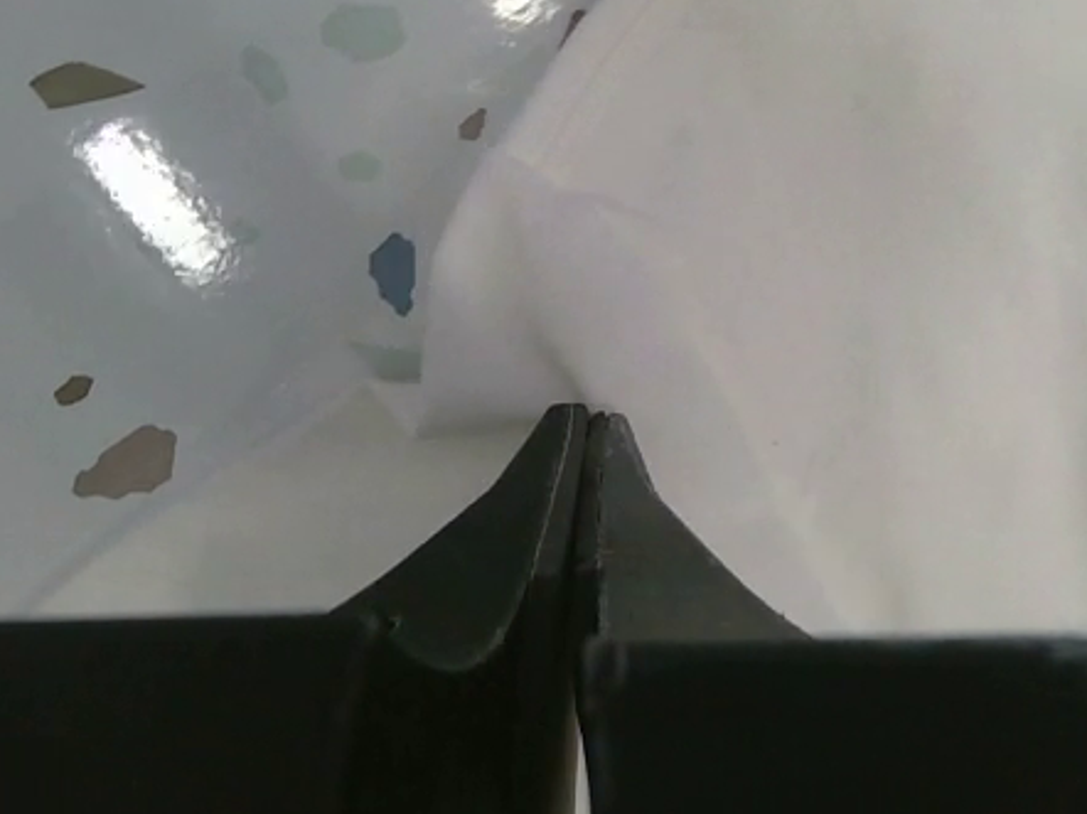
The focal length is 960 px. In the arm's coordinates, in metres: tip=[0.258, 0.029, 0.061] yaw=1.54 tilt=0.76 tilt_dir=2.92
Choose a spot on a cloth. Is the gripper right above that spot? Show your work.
Cloth: at (955, 193)
Going straight down, the gripper lands at: (557, 375)
Gap right in the image ≈ 0.086 m
Gap up in the image ≈ 0.037 m
Image right, in the arm's axes = (cos(yaw), sin(yaw)) = (cos(1.54), sin(1.54)) = (0.031, 1.000)
Image up, in the arm's axes = (-sin(yaw), cos(yaw)) = (-1.000, 0.031)
Move = gap right * image right + gap up * image up = 0.086 * (0.031, 1.000) + 0.037 * (-1.000, 0.031) = (-0.034, 0.087) m
Goal = tip + move = (0.258, 0.029) + (-0.034, 0.087) = (0.224, 0.116) m
Distance to move = sqrt((-0.034)^2 + 0.087^2) = 0.093 m
Lined up (within 0.02 m)? 0.093 >= 0.02, so no
